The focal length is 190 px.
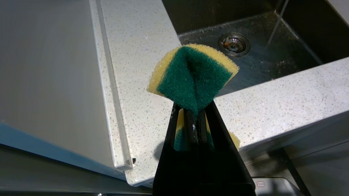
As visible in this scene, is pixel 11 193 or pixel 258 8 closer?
pixel 11 193

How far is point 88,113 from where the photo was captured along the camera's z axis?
0.23 metres

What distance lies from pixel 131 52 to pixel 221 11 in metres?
0.45

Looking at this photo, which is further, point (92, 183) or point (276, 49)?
point (276, 49)

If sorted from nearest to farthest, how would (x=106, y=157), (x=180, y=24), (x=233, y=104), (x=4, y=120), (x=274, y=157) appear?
1. (x=4, y=120)
2. (x=106, y=157)
3. (x=233, y=104)
4. (x=180, y=24)
5. (x=274, y=157)

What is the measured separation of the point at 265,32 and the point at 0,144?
80.8cm

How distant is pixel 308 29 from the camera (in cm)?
64.6

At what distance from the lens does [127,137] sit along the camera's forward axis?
31.1 centimetres

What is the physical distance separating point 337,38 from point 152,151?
56.3cm

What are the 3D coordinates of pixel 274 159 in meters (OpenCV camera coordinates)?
(0.551, 0.338, 1.014)

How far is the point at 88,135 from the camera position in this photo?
203mm

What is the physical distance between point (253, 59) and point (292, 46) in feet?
0.55

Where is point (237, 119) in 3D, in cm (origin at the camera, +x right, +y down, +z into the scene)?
(10.5, 3.7, 31.1)

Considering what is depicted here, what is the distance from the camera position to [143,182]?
285 mm

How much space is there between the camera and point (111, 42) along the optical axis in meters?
0.40

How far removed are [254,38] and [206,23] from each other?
0.631 ft

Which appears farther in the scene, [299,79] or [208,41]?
[208,41]

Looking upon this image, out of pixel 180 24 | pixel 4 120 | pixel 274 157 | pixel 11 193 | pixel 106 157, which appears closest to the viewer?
pixel 4 120

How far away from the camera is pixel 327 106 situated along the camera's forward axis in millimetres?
328

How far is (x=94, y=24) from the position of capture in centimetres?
40.3

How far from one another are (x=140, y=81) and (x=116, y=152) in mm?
140

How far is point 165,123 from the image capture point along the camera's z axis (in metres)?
0.32

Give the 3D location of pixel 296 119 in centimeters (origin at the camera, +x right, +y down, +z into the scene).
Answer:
(20.8, 3.7, 31.5)
